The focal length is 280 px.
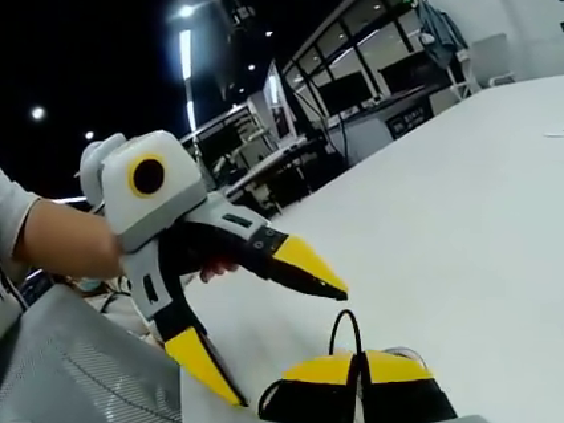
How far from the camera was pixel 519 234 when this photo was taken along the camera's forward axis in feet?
0.55

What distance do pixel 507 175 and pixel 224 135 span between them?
3.47 metres

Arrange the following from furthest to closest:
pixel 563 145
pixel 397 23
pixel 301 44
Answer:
pixel 301 44 > pixel 397 23 > pixel 563 145

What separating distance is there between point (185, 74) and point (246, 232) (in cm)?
369.2

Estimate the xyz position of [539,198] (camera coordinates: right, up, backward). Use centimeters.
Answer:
(23.8, 1.5, -18.1)

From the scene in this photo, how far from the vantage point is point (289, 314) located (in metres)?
0.27

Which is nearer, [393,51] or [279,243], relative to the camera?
[279,243]

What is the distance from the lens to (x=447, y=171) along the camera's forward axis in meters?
0.35

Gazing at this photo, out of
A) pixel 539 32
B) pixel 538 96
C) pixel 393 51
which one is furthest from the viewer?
pixel 393 51

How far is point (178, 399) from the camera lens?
0.842ft

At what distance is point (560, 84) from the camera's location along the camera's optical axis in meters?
0.41

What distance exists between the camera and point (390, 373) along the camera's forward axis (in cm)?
7.8

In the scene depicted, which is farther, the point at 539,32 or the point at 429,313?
the point at 539,32

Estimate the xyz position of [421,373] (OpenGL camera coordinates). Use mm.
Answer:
(43, -54, -73)

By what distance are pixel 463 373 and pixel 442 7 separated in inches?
99.25

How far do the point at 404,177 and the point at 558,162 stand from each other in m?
0.26

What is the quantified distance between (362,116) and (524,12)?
5.056ft

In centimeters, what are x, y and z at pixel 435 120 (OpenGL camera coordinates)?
(43.4, 27.5, -69.6)

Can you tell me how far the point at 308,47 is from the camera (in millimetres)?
4043

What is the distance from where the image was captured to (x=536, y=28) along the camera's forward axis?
0.98 meters

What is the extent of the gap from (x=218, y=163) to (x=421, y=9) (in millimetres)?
2875

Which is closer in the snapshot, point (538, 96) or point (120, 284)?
point (538, 96)

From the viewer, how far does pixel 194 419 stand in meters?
0.20
